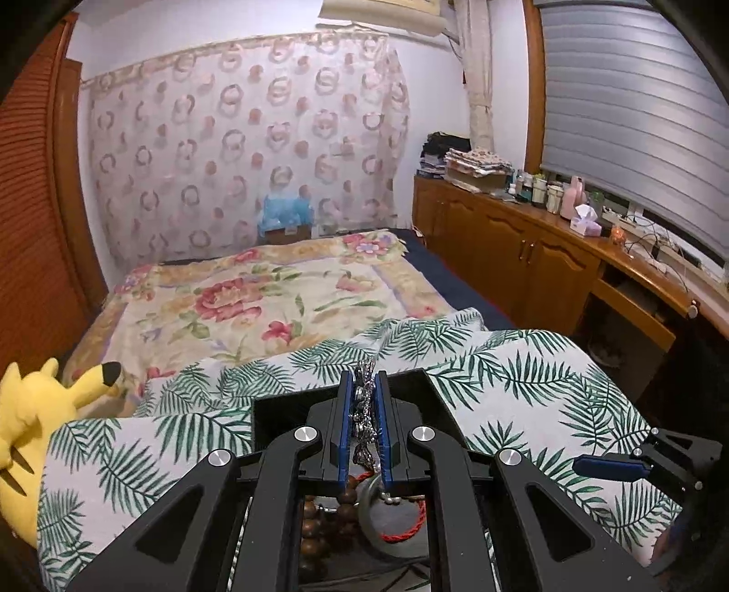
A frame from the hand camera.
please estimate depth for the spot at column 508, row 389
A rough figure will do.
25 cm
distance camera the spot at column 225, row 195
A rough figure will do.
159 cm
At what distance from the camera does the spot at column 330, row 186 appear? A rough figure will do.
182 cm
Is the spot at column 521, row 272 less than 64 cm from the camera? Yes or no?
No
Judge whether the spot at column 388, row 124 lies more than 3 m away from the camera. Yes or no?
No
